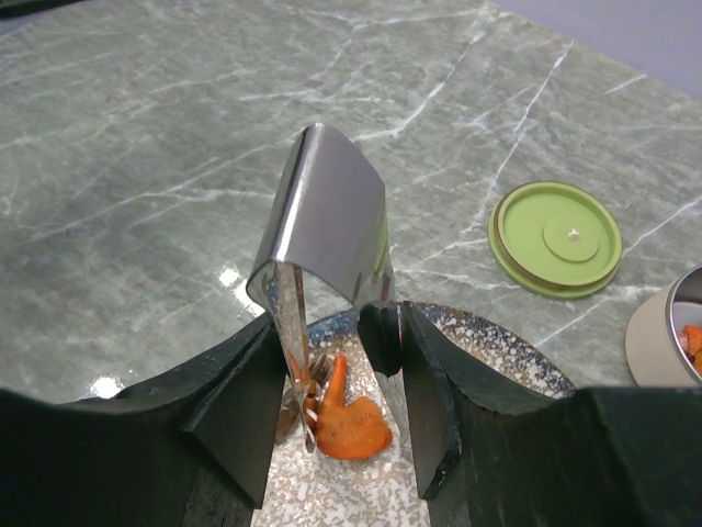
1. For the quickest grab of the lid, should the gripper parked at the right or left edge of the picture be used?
Right.
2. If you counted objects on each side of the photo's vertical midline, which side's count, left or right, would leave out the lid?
Left.
